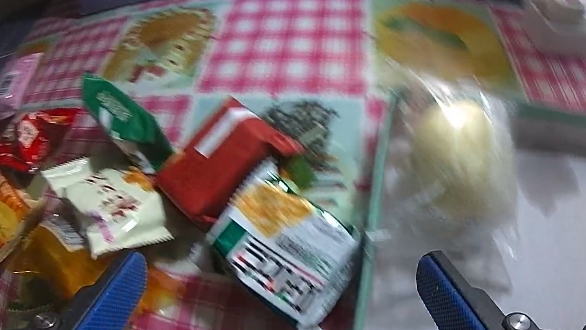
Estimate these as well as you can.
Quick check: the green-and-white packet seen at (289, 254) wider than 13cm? Nope
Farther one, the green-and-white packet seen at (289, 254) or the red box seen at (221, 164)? red box
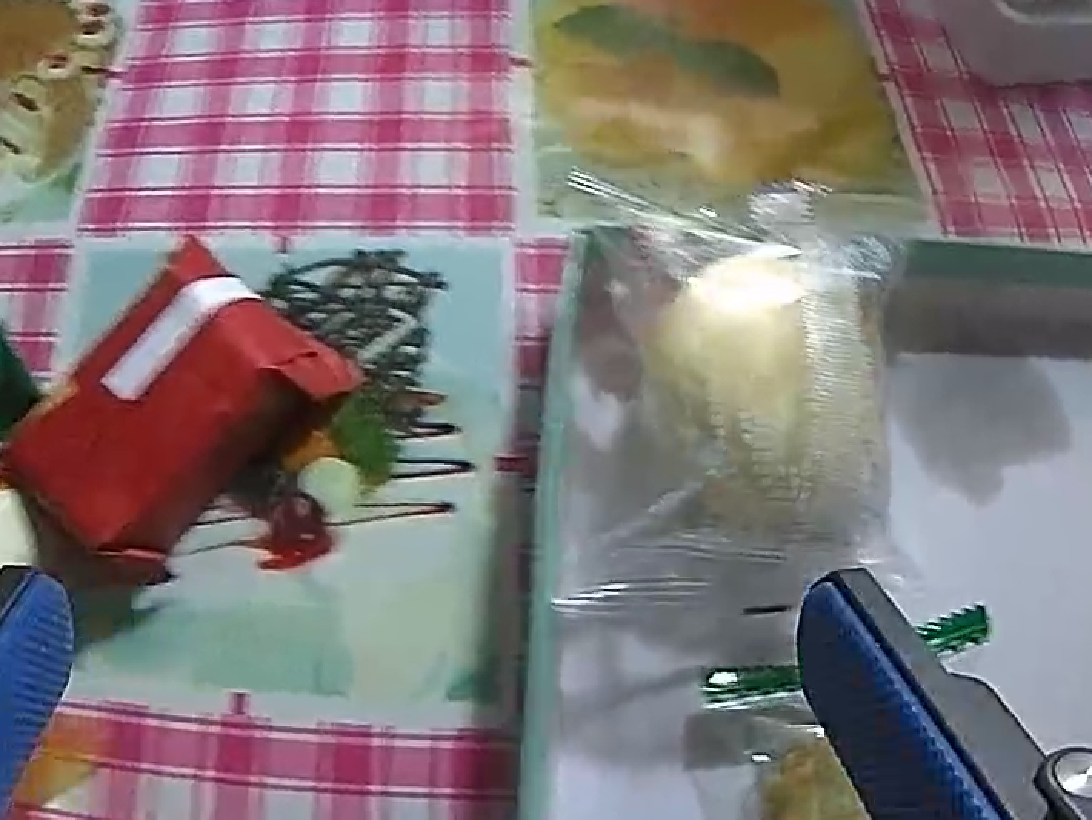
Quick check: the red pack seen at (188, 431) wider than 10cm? Nope
